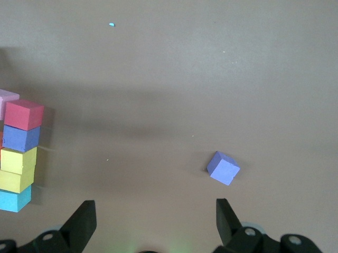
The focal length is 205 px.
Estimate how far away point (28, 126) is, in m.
0.525
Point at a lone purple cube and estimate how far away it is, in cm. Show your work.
Location: (222, 169)
Edges: (210, 160), (234, 176)
Apparent size = sqrt((234 - 210)^2 + (176 - 160)^2) = 29 px
Real size: about 7.8 cm
Depth = focal length * real size / apparent size = 205 * 7.8 / 29 = 55.1 cm
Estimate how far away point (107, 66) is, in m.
0.530
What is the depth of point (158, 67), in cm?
52.6
